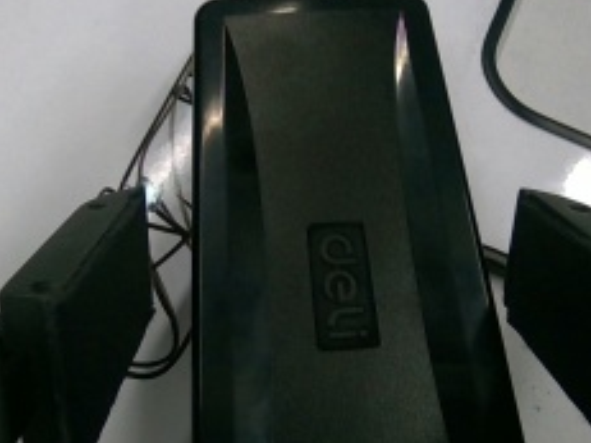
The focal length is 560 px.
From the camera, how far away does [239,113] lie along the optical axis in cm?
10.2

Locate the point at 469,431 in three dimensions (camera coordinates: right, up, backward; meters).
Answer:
(0.025, -0.030, -0.082)

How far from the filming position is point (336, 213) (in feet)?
0.314

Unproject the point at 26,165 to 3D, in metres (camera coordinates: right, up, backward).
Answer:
(-0.064, 0.013, -0.130)

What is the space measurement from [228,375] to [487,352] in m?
0.039

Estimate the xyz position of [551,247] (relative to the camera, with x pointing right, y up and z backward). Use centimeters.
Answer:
(3.7, -0.4, -8.2)

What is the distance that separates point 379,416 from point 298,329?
0.017m

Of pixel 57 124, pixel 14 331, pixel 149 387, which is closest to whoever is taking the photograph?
pixel 14 331

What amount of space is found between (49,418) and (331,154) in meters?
0.061

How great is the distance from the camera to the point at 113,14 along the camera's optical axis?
14.7 centimetres

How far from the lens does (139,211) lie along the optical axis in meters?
0.089

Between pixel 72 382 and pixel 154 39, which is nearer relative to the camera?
pixel 72 382

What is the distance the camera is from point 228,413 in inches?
3.29

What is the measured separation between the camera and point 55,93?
137mm

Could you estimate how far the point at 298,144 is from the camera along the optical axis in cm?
10.0

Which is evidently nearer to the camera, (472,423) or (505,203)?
(472,423)

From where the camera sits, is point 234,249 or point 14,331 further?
point 234,249

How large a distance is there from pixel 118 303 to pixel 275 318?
0.024 m

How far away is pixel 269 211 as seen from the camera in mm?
96

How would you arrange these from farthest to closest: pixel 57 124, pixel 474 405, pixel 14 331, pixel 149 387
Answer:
pixel 57 124, pixel 149 387, pixel 474 405, pixel 14 331

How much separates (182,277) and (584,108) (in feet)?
0.364

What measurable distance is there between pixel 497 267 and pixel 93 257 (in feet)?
0.267

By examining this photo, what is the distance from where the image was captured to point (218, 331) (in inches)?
3.47
